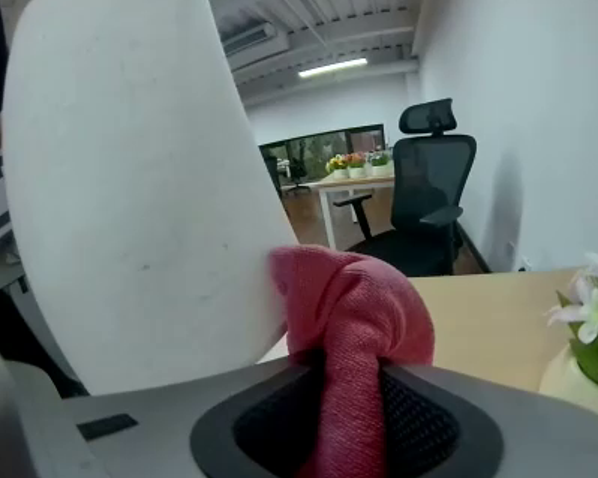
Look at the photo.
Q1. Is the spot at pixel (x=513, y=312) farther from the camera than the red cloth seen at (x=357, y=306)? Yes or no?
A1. yes

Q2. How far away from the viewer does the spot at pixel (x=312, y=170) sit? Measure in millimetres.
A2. The camera is 5425 millimetres from the spot at pixel (x=312, y=170).

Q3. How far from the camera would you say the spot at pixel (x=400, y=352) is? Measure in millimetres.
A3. 93 millimetres or so.

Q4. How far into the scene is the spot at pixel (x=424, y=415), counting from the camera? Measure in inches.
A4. Around 2.1 inches.

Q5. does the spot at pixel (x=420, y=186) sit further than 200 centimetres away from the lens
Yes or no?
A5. no

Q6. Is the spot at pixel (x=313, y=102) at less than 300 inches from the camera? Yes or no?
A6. yes

